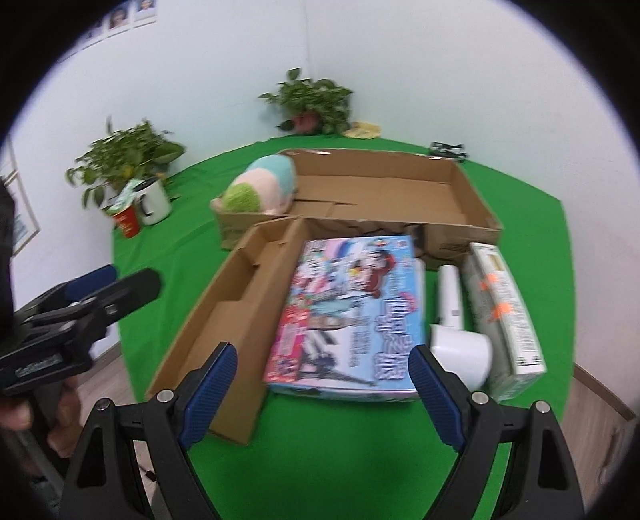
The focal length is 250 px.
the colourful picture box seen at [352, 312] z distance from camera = 8 in
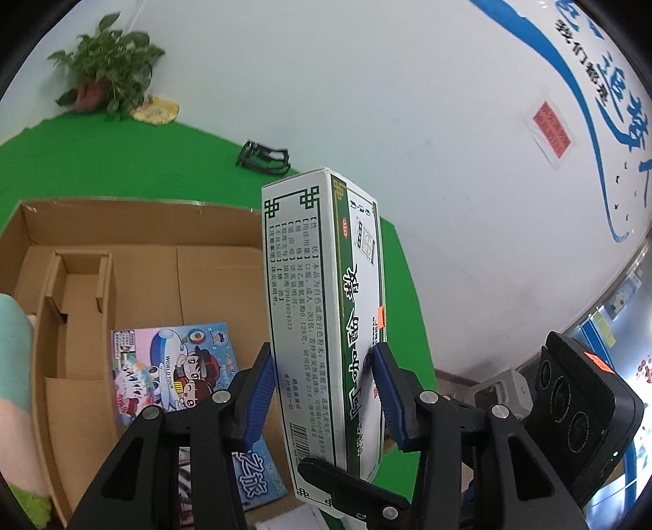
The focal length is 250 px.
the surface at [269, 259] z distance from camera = 4 in
